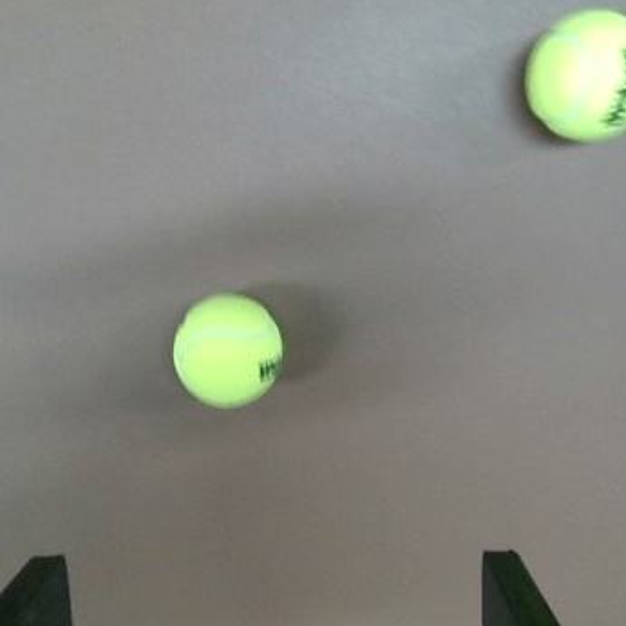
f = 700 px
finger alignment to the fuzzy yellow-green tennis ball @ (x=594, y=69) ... 16 cm to the right, 16 cm up.
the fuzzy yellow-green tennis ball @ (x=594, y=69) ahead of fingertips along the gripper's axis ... 23 cm.
